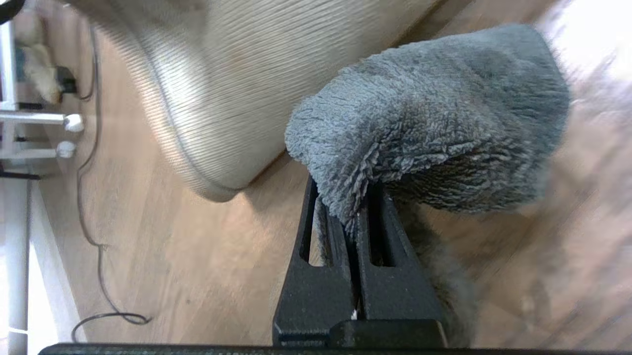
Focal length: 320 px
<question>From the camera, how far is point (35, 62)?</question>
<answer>124.8 cm</answer>
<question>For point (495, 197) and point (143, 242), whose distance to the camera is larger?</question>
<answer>point (143, 242)</answer>
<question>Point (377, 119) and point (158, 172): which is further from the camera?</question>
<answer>point (158, 172)</answer>
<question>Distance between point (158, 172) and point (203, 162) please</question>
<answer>38.8 cm</answer>
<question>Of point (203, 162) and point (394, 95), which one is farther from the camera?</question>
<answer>point (203, 162)</answer>
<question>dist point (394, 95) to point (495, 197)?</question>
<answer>6.8 cm</answer>
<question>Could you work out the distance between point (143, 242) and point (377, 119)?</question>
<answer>72.5 cm</answer>
